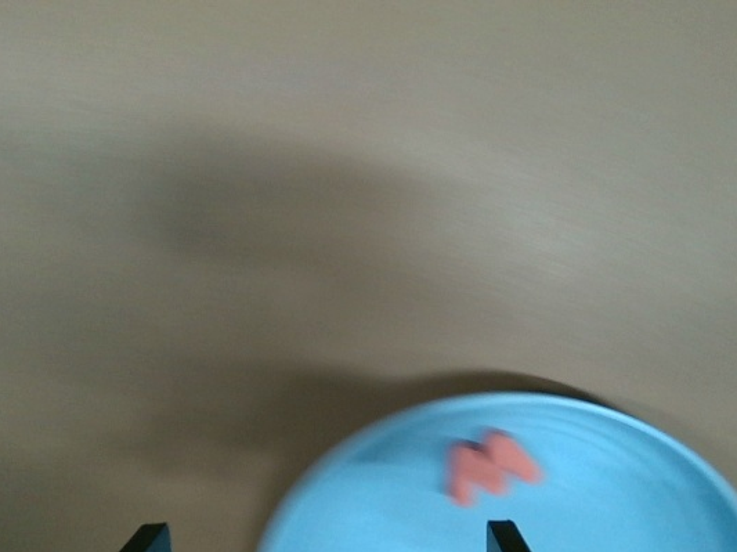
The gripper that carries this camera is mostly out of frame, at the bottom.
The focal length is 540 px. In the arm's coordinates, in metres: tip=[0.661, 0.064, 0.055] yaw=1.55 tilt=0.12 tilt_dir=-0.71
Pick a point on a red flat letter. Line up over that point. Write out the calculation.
Red flat letter: pixel (490, 466)
Spot straight below the gripper: (343, 470)
Gap right in the picture ≈ 0.057 m
Gap up in the picture ≈ -0.004 m
Picture right, in the arm's axes = (cos(yaw), sin(yaw)) = (cos(1.55), sin(1.55)) = (0.021, 1.000)
Picture up, in the arm's axes = (-sin(yaw), cos(yaw)) = (-1.000, 0.021)
Move = gap right · picture right + gap up · picture up = 0.057 · (0.021, 1.000) + (-0.004) · (-1.000, 0.021) = (0.005, 0.057) m
New position = tip + move = (0.661, 0.064) + (0.005, 0.057) = (0.666, 0.121) m
Length of the move = √(0.005² + 0.057²) = 0.057 m
Lined up before moving (within 0.02 m)? 0.057 ≥ 0.02, so no
